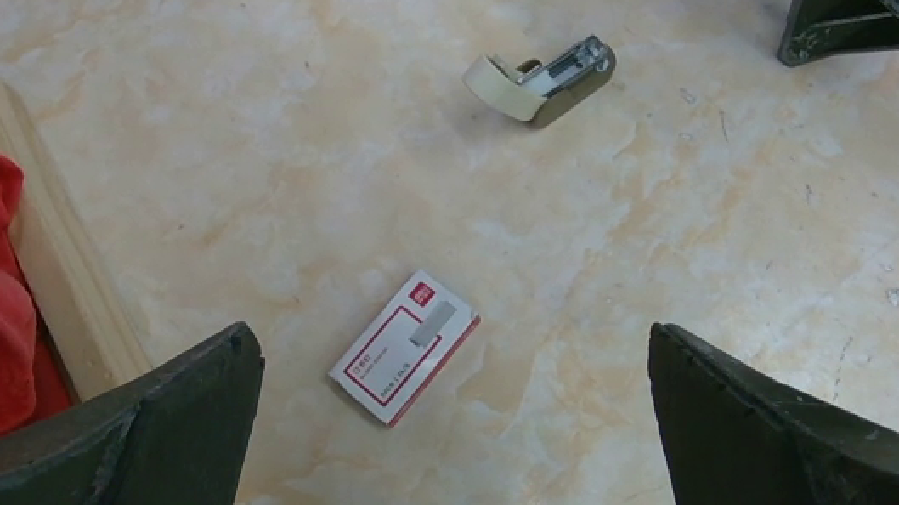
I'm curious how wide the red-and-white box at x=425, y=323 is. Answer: 3.9 cm
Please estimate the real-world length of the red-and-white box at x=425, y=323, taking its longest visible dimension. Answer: 6.7 cm
